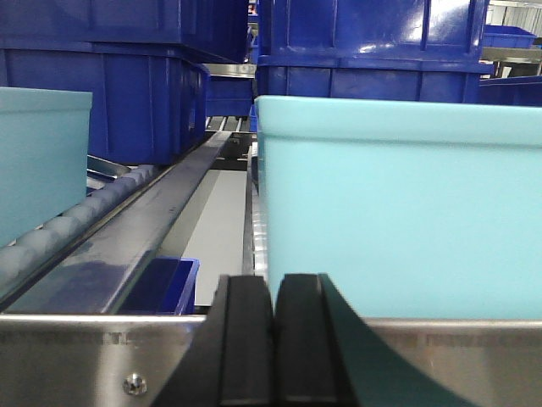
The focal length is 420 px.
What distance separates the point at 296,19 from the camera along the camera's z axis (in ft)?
2.19

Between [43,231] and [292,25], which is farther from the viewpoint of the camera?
[292,25]

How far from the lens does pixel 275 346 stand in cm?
8.5

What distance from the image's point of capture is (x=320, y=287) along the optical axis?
4.15 inches

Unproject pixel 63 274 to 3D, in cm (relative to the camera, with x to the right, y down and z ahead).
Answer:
(-12.2, 5.0, 24.8)

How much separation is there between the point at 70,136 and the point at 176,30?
23.7cm

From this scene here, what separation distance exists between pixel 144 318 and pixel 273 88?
1.671ft

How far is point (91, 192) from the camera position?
0.46 metres

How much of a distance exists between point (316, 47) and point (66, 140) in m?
0.40

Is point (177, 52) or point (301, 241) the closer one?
point (301, 241)

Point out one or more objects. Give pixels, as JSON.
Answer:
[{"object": "flat metal rail", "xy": [160, 213]}]

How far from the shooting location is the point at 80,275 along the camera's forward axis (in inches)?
9.72

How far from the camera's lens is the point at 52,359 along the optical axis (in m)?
0.19

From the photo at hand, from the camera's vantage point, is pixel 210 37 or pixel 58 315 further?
pixel 210 37

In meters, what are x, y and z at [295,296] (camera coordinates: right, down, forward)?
(0.006, 0.026, 0.101)

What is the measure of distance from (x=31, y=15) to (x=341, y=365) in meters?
0.66

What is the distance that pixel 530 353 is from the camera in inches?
8.37

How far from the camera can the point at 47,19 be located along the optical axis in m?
0.57
